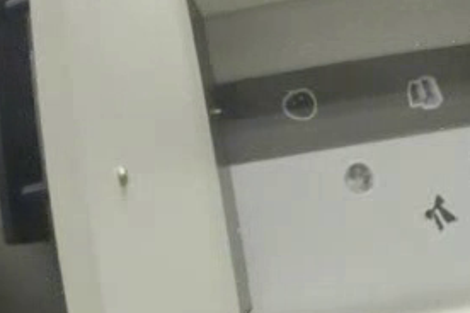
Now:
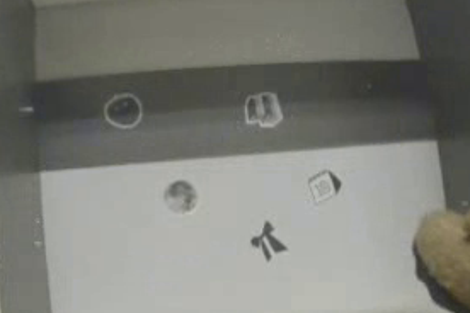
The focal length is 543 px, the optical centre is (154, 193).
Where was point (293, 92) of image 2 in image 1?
[449, 74]
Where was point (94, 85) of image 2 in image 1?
[270, 83]
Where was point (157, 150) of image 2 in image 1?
[333, 137]
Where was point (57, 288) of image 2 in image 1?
[258, 266]
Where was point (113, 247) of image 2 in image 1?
[306, 227]
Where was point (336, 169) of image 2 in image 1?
out of view
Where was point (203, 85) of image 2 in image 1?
[370, 76]
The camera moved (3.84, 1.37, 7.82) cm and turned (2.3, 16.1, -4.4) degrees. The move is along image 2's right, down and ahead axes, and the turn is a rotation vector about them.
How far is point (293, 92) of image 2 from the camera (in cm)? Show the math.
Match in image 1: (449, 74)
Lens distortion: too large to triangulate
Depth by eye: about 59.4 cm
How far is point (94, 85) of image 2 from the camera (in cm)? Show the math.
Match in image 1: (270, 83)
Lens distortion: too large to triangulate
Depth by eye: about 57.6 cm
